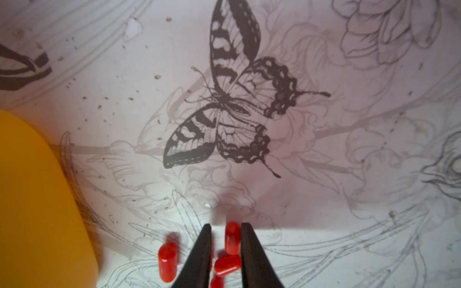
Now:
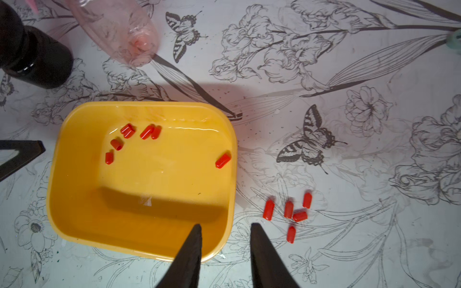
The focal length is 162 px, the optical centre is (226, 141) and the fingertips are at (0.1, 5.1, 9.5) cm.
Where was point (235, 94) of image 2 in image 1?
out of view
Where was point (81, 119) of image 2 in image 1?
out of view
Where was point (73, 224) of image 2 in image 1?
out of view
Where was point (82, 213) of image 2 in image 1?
out of view
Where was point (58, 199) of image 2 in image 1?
out of view
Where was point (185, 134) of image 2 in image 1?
out of view
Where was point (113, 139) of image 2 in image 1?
out of view
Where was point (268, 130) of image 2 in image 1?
[126, 91]
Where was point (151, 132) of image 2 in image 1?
out of view
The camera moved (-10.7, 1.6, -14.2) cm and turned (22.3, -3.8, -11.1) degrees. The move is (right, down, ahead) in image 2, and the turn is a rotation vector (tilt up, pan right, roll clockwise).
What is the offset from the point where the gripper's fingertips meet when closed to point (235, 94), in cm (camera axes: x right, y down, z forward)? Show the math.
In image 1: out of view, so can't triangulate
Estimated depth ≈ 25.2 cm
Right of the camera ≈ 1.4 cm
Down from the camera ≈ -6.7 cm
From the fingertips = (right, down, depth) - fingertips = (1.4, -6.7, 25.2) - (0.1, 5.1, 9.5) = (1.3, -11.8, 15.7) cm
If I closed now, would that point be between the fingertips? no
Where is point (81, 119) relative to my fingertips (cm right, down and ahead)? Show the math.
In image 1: out of view, so can't triangulate
Estimated depth ≈ 22.9 cm
Right of the camera ≈ -20.6 cm
Down from the camera ≈ -2.9 cm
From the fingertips = (right, down, depth) - fingertips = (-20.6, -2.9, 22.9) - (0.1, 5.1, 9.5) = (-20.7, -8.0, 13.4) cm
If I closed now, would that point be between the fingertips? no
